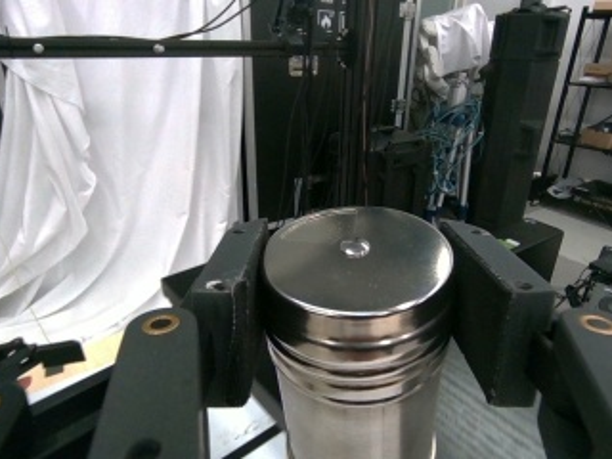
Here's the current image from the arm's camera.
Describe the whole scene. In the foreground, two dark gripper fingers are closed around a cylindrical metal container with a flat lid. Behind it, a white curtain hangs on the left, with black equipment and a dark horizontal bar near the middle. On the right there are bundled blue cables, a tall black column and shelves against the wall.
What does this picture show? A black gripper is holding a shiny metal container by its upper part in a cluttered indoor workspace.
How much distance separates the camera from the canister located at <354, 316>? 0.2 ft
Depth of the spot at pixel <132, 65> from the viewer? 5.1 ft
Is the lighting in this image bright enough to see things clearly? Yes, it is well lit.
